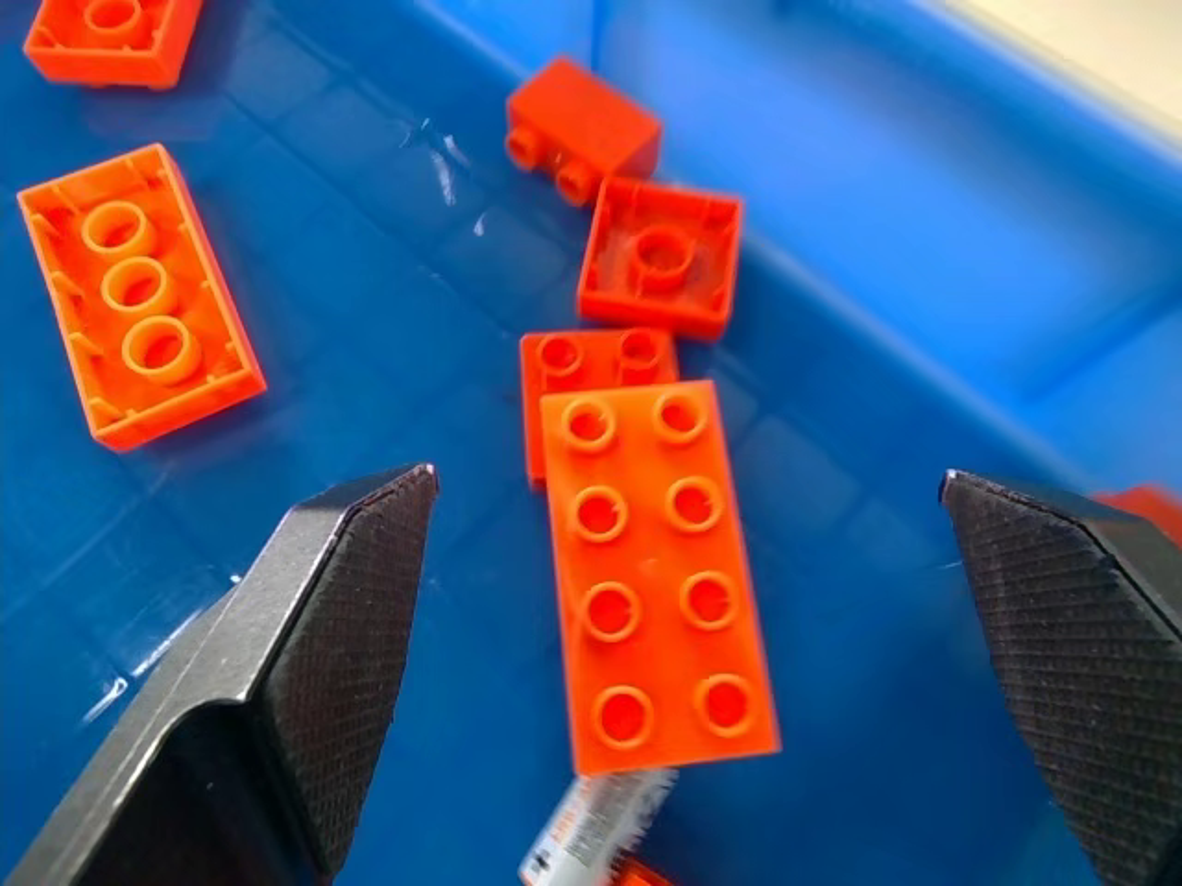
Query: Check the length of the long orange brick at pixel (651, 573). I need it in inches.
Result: 2.4 inches
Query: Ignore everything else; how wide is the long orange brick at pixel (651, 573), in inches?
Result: 1.2 inches
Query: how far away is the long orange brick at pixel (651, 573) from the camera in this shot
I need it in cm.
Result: 11.8 centimeters
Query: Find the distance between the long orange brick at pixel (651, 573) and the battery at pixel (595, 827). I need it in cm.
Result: 4.2 centimeters
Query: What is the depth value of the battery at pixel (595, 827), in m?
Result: 0.117 meters
